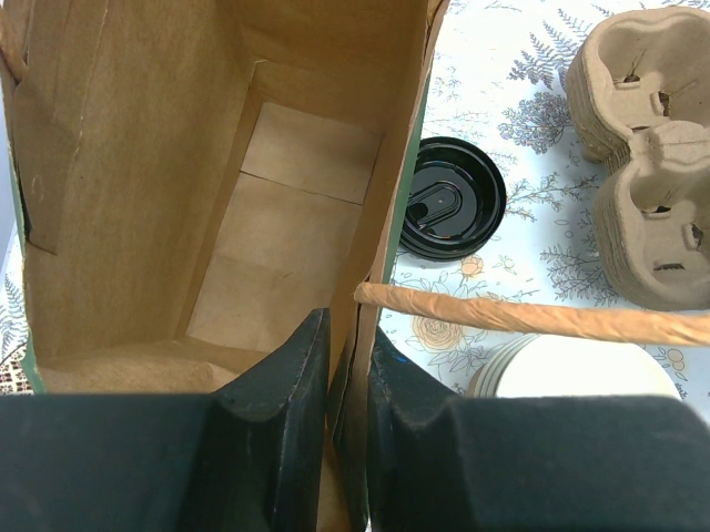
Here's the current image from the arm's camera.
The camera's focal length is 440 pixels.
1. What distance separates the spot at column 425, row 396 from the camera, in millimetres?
77 mm.
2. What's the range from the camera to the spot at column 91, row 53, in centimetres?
14.6 cm.
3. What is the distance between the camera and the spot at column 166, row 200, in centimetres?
22.2 cm.
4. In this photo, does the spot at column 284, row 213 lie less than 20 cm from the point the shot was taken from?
No.
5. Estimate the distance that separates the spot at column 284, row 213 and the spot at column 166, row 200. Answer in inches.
4.1 in.
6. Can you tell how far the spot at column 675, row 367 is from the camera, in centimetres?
32.4 cm.
